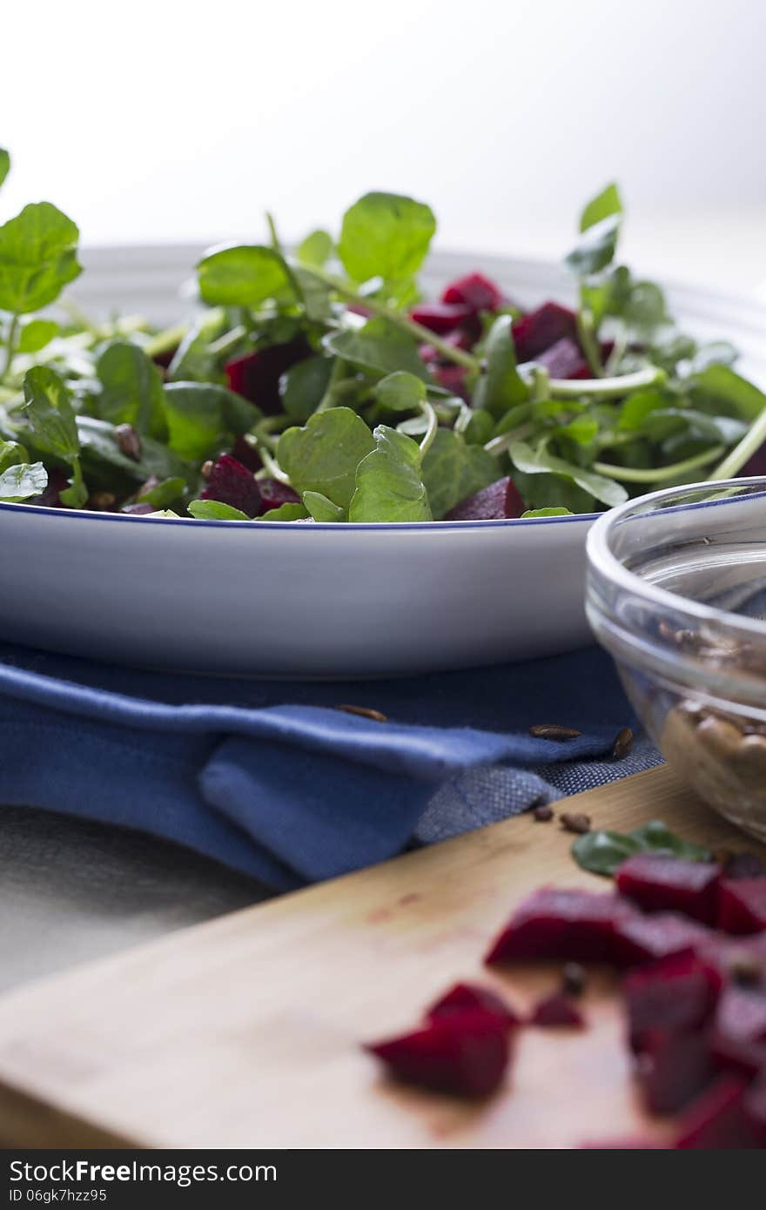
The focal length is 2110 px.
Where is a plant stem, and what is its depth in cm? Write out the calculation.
Location: (660, 471)
Opposite edges: (599, 473), (720, 455)
Size in the image = √((720 − 599)² + (473 − 455)²) = 122 px
Real size ≈ 2.6 cm
Distance = focal length × real size ÷ size in the image = 2110 × 2.6 ÷ 122 = 45.0 cm
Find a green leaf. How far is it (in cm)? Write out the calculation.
Location: (630, 843)
Opposite edges: (573, 850), (706, 849)
Size in the image = √((706 − 573)² + (850 − 849)²) = 133 px
Real size ≈ 2.2 cm
Distance = focal length × real size ÷ size in the image = 2110 × 2.2 ÷ 133 = 34.9 cm
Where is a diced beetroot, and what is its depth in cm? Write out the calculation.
Location: (563, 927)
Opposite edges: (493, 943), (636, 914)
Size in the image = √((636 − 493)² + (943 − 914)²) = 146 px
Real size ≈ 2.2 cm
Distance = focal length × real size ÷ size in the image = 2110 × 2.2 ÷ 146 = 31.8 cm
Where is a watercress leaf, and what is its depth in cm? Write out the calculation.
Location: (567, 472)
Opposite edges: (509, 449), (627, 497)
Size in the image = √((627 − 509)² + (497 − 449)²) = 127 px
Real size ≈ 2.6 cm
Distance = focal length × real size ÷ size in the image = 2110 × 2.6 ÷ 127 = 43.2 cm
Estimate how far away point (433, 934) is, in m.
0.323
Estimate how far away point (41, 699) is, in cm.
37.1
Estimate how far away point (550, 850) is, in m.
0.346
